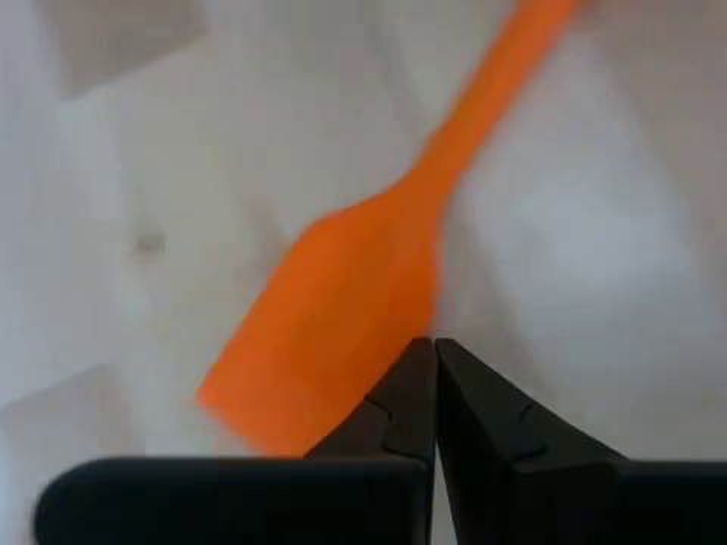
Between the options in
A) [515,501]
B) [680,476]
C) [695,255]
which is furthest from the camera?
[695,255]

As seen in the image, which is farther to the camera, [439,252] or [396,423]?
[439,252]

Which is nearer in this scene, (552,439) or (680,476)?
(680,476)

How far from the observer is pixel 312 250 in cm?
11.9

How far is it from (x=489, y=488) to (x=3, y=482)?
13.0 cm

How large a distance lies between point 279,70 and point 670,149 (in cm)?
9.7

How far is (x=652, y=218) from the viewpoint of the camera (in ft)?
0.345

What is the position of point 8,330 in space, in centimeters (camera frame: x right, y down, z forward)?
(-9.5, 1.6, 13.5)

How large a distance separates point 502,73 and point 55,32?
128 millimetres

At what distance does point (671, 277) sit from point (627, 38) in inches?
2.25

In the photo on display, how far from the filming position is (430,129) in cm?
11.9

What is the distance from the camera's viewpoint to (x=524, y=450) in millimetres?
58

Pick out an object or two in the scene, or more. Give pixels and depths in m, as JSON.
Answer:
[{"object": "blade", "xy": [386, 327], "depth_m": 0.113}]

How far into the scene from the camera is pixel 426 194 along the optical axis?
0.378 ft

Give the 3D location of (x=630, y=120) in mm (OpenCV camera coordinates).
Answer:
(61, -35, 109)

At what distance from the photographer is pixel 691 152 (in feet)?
0.345

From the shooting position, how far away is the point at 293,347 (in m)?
0.117

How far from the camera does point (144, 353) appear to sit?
4.97 inches
